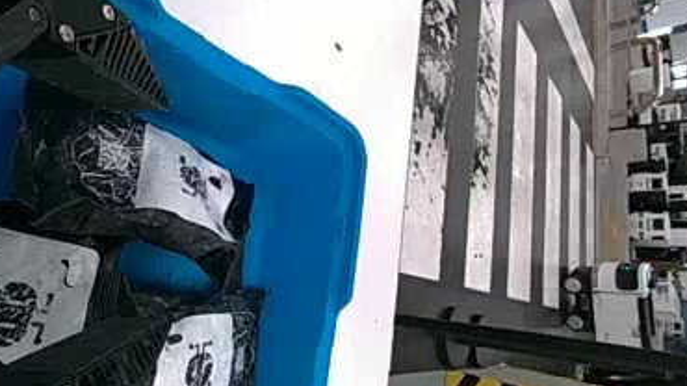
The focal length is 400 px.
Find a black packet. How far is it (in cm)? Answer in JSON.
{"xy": [114, 180], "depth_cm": 18.3}
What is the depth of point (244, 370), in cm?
25.2
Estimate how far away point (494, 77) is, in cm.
285.9
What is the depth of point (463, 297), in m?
2.33
